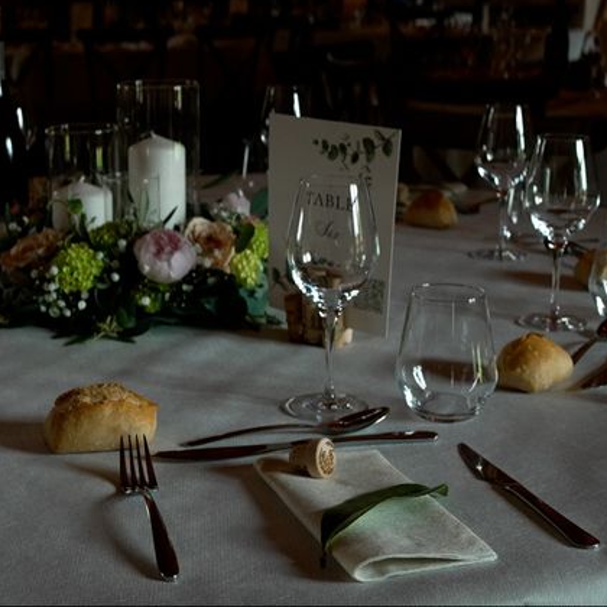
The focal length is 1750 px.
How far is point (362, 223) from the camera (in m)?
1.540
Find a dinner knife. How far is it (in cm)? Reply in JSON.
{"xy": [285, 445], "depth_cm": 148.1}
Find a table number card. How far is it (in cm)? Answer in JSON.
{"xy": [334, 158], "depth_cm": 173.9}
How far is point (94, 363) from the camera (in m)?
1.707
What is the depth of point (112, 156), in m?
1.915
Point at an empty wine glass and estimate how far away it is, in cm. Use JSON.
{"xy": [330, 270], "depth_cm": 154.9}
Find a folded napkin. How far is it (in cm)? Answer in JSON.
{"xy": [379, 526], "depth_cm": 131.8}
